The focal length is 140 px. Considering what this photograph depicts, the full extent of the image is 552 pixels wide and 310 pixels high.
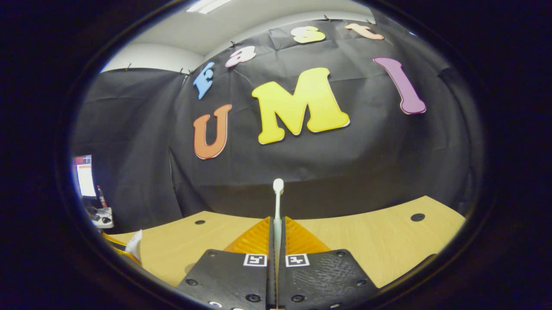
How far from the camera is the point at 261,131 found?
526 mm

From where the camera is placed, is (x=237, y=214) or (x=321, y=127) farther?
(x=237, y=214)

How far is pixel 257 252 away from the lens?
75 mm

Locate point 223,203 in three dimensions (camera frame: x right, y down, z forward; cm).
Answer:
(-25.1, 23.6, 58.3)

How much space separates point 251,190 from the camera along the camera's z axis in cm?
52.4

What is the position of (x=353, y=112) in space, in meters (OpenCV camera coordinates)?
(0.249, -0.171, 0.379)

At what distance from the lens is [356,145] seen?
1.236 ft

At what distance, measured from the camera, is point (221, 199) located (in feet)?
1.92

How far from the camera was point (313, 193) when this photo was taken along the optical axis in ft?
1.44

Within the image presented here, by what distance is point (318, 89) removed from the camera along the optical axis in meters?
0.43

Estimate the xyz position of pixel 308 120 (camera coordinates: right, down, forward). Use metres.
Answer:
(0.108, -0.149, 0.449)

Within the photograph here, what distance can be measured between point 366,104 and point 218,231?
2.367 feet

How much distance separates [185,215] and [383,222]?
1054mm

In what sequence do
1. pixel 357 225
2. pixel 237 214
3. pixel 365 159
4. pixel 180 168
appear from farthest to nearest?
pixel 180 168 > pixel 237 214 > pixel 365 159 > pixel 357 225

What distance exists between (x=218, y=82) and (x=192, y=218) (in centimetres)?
87.6

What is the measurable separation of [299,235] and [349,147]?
1.221ft

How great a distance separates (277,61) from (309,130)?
0.44 m

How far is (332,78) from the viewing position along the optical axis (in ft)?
1.33

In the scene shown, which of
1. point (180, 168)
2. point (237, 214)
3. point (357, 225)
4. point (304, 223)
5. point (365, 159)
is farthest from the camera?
point (180, 168)

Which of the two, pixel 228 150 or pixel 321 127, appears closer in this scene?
pixel 321 127

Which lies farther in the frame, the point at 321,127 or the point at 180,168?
the point at 180,168

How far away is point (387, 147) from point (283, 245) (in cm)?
43.7

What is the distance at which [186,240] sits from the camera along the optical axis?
12.64 inches
